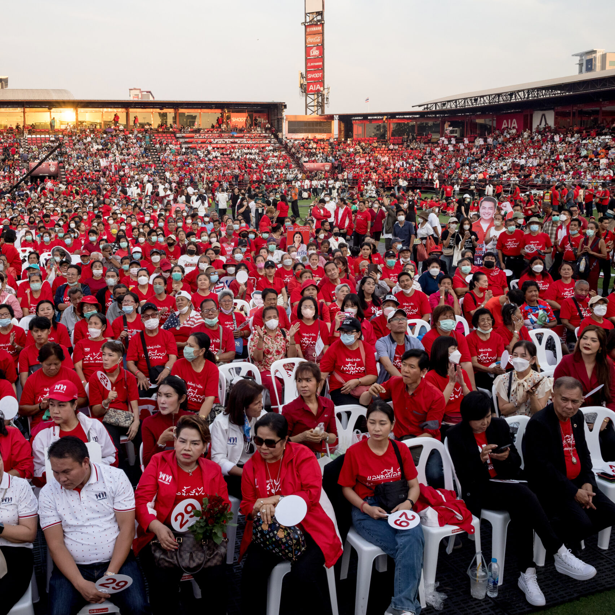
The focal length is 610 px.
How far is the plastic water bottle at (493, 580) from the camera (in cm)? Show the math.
Endpoints: (494, 557), (492, 598)
Real size ≈ 26.0 cm
Apparent size = √((494 − 492)² + (598 − 557)²) = 41 px
Depth = focal length × real size ÷ apparent size = 610 × 26.0 ÷ 41 = 386.8 cm
